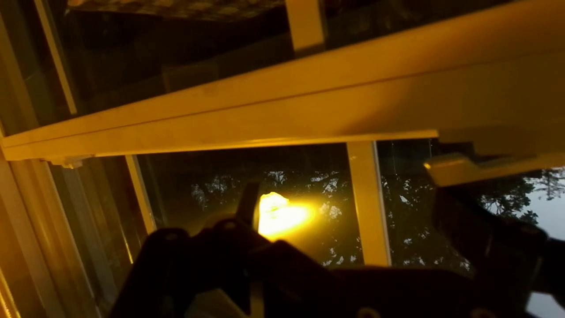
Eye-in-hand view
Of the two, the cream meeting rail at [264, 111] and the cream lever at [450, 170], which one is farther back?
My answer is the cream meeting rail.

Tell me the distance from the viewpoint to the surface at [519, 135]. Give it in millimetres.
The camera is 96 mm from the surface at [519, 135].

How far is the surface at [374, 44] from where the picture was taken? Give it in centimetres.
It's about 11.0 cm away.

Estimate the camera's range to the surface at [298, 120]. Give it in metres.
I'd say 0.137 m.

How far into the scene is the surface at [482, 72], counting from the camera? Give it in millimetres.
The surface at [482, 72] sits about 93 mm away.

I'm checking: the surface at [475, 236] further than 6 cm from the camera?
Yes.

